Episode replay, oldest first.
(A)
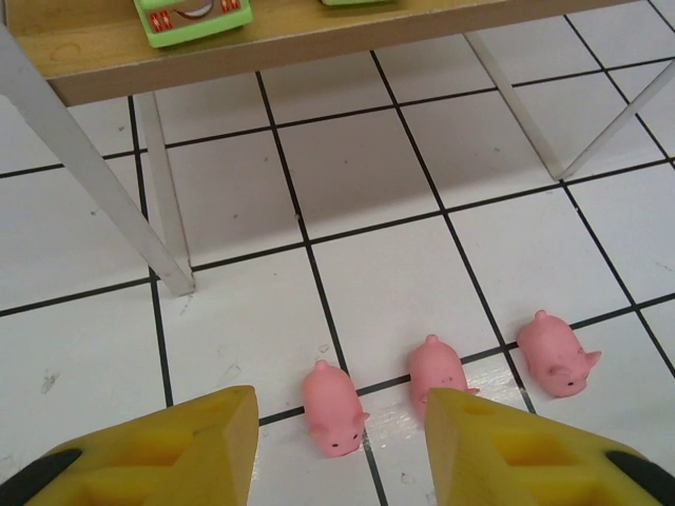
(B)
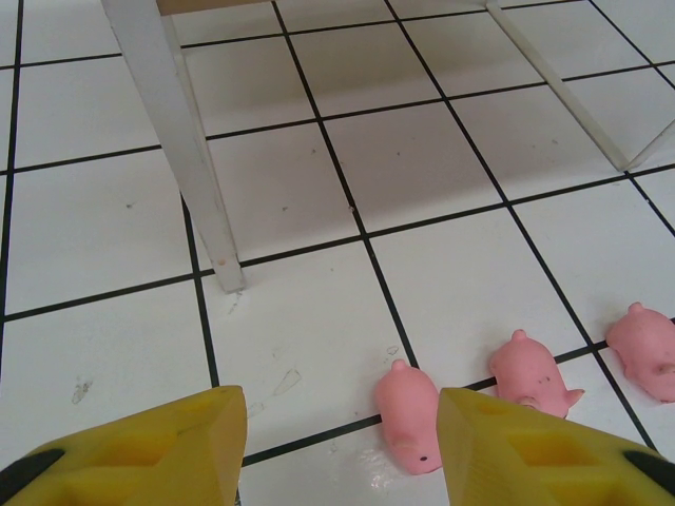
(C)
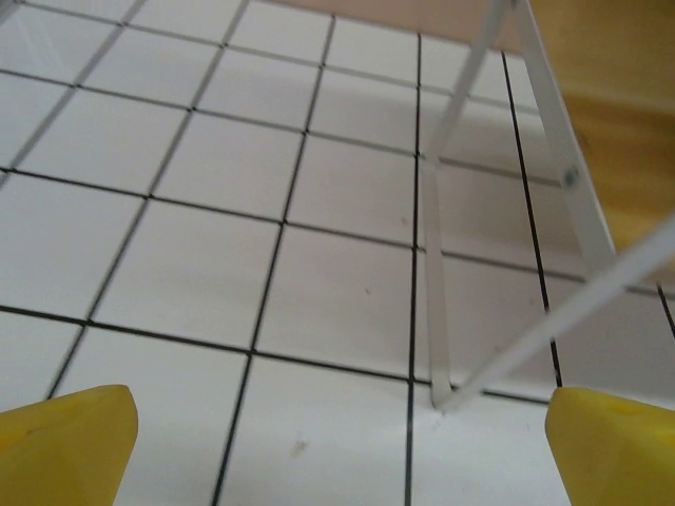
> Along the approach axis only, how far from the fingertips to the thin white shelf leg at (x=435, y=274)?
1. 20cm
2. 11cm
1.
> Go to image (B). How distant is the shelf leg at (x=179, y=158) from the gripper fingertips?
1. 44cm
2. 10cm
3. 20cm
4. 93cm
2.
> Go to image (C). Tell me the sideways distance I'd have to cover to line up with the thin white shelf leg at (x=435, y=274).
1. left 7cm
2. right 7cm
2.
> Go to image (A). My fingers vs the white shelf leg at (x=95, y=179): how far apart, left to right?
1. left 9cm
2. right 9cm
1.
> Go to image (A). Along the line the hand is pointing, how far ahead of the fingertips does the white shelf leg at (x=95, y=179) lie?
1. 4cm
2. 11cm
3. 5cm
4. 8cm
4.
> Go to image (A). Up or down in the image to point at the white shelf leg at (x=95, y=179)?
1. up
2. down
1.
